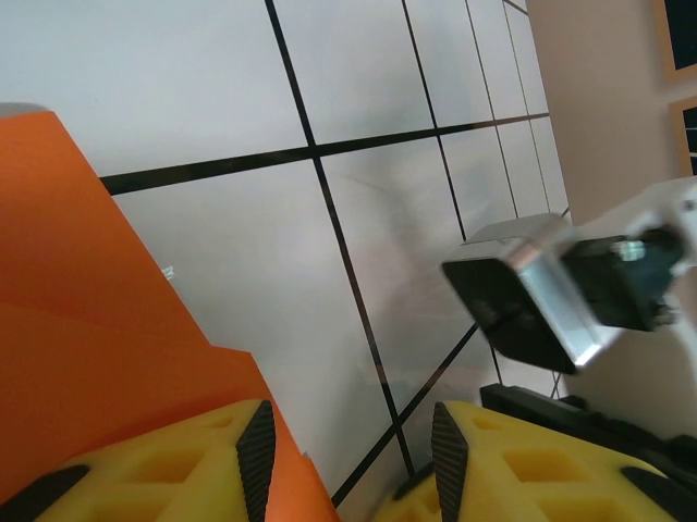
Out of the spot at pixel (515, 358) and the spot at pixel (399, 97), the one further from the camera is the spot at pixel (399, 97).
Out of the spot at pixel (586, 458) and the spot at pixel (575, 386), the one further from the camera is the spot at pixel (575, 386).
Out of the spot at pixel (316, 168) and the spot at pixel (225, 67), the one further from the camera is the spot at pixel (316, 168).
